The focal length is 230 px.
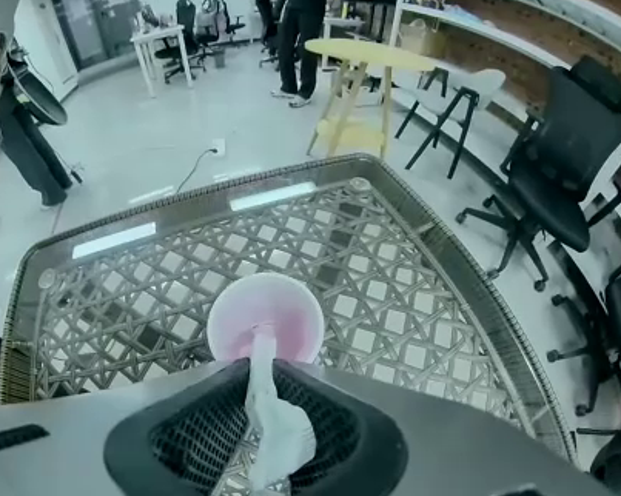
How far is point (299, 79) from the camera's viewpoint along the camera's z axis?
207.5 cm

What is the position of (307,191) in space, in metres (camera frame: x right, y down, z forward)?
(-0.003, -0.085, 0.349)

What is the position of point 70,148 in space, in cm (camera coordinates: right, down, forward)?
(-250.1, -111.1, 156.4)

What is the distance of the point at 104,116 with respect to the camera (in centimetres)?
199.4

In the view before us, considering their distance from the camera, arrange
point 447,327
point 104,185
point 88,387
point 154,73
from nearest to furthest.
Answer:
point 88,387 < point 447,327 < point 104,185 < point 154,73

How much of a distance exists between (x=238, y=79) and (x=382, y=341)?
139.54 inches

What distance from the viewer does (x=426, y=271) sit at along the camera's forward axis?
0.982 feet

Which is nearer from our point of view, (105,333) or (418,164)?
(105,333)

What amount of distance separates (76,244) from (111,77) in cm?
603.9

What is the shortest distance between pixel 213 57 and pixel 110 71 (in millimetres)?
2856

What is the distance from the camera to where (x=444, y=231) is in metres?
0.330

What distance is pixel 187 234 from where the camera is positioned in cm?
28.1

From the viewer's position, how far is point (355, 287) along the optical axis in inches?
10.80

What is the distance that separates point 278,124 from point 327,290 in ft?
6.482

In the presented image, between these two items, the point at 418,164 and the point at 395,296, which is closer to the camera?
the point at 395,296

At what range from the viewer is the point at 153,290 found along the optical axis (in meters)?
0.233

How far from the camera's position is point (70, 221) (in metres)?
1.057
